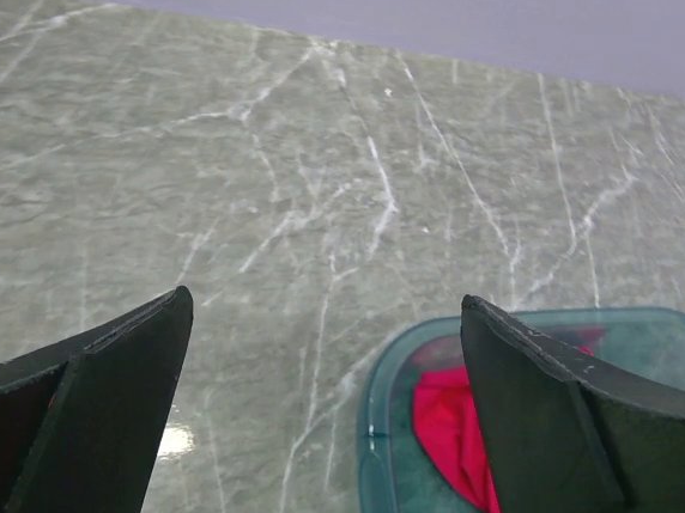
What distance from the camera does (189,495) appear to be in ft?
1.039

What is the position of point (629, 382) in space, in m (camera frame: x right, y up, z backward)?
(0.051, -0.022, -0.082)

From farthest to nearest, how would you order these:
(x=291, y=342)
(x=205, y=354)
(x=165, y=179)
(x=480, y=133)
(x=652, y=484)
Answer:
(x=480, y=133)
(x=165, y=179)
(x=291, y=342)
(x=205, y=354)
(x=652, y=484)

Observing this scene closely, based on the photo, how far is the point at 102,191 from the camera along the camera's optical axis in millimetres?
403

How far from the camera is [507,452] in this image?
107 millimetres

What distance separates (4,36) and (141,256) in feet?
0.918

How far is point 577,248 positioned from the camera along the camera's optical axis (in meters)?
0.545

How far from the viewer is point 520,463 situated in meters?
0.099

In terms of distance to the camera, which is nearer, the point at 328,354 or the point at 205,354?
the point at 205,354

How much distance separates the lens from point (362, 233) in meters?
0.464

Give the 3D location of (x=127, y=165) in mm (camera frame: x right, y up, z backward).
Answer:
(-195, 83, -423)

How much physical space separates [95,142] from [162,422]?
37.7 centimetres

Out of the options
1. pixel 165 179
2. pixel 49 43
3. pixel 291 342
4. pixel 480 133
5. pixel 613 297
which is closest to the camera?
pixel 291 342

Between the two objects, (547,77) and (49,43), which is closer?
(49,43)

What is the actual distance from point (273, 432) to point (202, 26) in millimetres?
456

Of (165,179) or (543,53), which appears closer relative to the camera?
(165,179)

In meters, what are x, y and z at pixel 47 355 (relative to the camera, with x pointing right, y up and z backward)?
(-0.058, -0.020, -0.092)

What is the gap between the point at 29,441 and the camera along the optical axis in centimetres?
7.4

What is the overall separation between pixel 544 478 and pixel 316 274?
0.346 m

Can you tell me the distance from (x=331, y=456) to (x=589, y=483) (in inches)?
12.22

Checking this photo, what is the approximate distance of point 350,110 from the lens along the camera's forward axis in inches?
21.43

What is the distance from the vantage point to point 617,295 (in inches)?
20.70

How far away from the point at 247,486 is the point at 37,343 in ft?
0.593
